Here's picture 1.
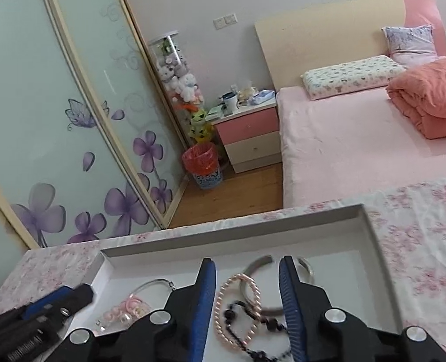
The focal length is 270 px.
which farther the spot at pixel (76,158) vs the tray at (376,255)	the spot at pixel (76,158)
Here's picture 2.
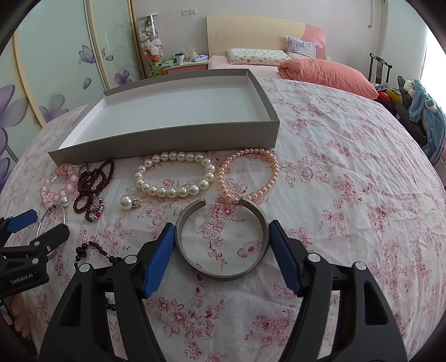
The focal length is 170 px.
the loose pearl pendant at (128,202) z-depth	5.2 inches
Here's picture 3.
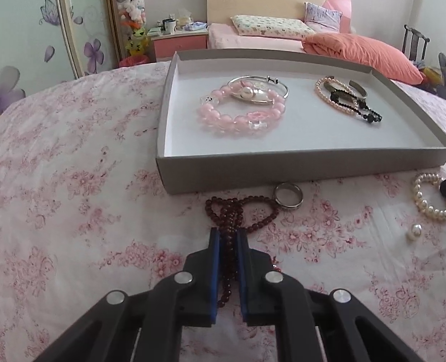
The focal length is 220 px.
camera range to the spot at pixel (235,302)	4.1 inches
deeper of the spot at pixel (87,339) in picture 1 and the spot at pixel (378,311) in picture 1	the spot at pixel (378,311) in picture 1
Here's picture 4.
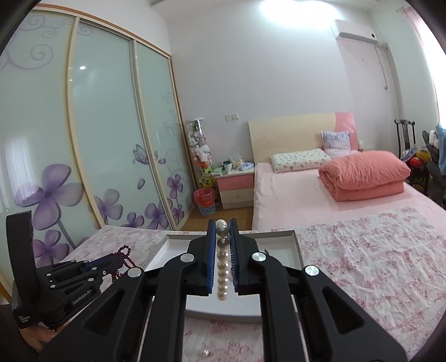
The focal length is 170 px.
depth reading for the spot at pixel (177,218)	74.5 inches
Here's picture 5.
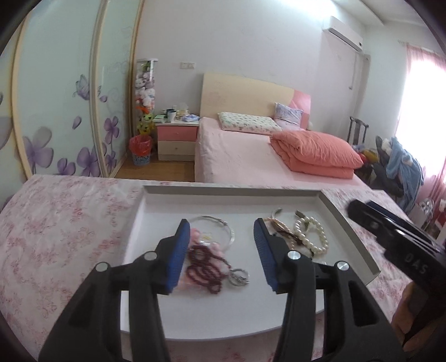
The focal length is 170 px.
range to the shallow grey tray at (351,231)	8.4 inches
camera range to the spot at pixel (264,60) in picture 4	70.5 inches
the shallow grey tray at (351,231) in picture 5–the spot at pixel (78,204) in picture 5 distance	18.5 inches
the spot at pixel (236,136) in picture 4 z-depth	86.8 inches
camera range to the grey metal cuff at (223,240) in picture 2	4.7 inches
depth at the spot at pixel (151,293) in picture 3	2.6 inches
